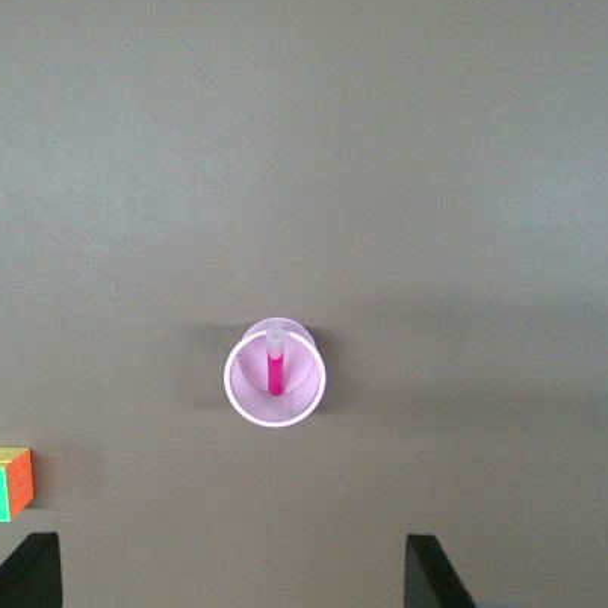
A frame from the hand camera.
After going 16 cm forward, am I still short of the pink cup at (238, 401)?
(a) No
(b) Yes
b

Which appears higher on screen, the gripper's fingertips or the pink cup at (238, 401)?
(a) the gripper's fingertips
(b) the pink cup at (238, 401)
b

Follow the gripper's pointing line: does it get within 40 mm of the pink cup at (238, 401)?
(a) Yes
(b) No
a

